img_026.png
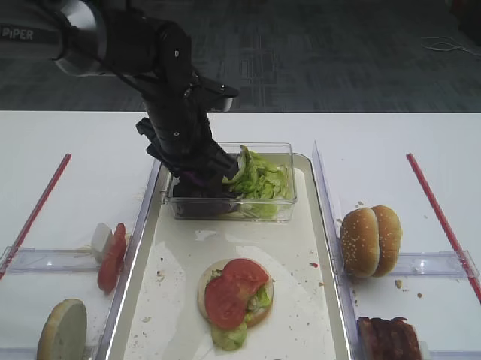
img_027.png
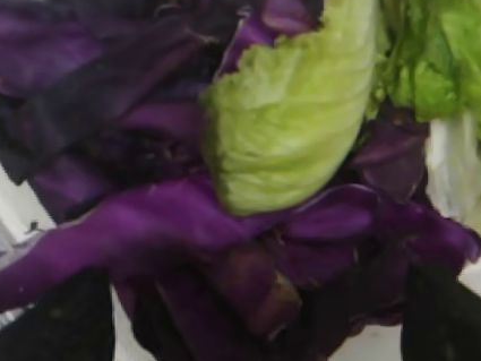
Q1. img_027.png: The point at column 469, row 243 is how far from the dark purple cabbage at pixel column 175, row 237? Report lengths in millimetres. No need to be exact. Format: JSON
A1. {"value_mm": 73}

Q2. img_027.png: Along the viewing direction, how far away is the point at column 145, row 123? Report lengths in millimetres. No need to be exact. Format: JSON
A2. {"value_mm": 131}

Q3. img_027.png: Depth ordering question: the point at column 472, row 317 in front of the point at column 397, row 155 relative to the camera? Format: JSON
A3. {"value": true}

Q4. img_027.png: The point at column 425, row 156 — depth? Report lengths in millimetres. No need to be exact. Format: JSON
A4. {"value_mm": 137}

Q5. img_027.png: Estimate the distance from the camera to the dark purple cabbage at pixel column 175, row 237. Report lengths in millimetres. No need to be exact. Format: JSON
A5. {"value_mm": 125}

